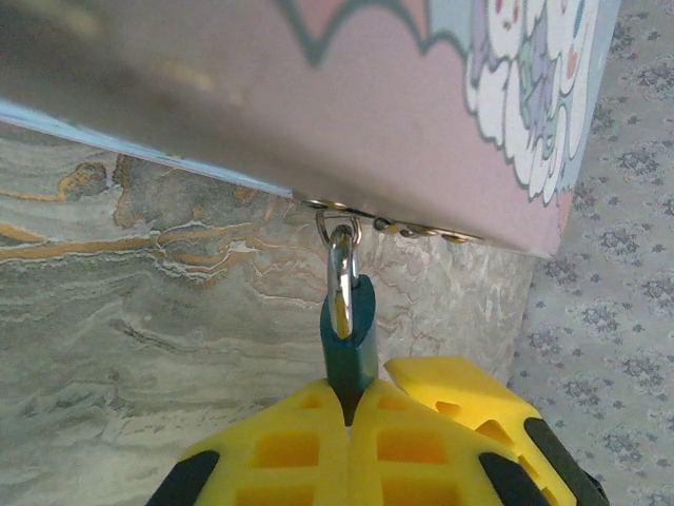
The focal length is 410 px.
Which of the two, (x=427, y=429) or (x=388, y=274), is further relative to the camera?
(x=388, y=274)

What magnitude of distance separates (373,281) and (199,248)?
10.1 centimetres

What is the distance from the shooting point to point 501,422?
11.1 cm

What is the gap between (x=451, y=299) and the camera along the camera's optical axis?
299 millimetres

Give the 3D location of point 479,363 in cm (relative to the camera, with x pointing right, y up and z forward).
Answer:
(14.1, -11.2, 42.2)

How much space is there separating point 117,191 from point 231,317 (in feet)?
0.165

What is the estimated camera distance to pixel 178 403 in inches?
4.45

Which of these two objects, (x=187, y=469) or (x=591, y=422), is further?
(x=591, y=422)

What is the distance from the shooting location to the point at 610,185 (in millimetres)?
600

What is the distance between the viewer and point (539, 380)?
648 mm

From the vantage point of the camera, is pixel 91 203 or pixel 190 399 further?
pixel 190 399

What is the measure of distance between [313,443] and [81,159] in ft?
0.228

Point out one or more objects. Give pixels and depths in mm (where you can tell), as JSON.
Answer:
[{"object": "pale blue cartoon tin", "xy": [421, 116]}, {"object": "padlock", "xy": [351, 339], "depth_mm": 81}, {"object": "table", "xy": [158, 274], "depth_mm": 100}]

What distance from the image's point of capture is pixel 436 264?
25.8cm

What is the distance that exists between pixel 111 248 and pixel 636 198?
0.686 m

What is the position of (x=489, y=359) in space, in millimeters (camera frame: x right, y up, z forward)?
(165, -119, 462)

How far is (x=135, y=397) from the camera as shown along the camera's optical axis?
10.2 centimetres

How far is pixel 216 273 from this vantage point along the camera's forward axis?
0.377 feet
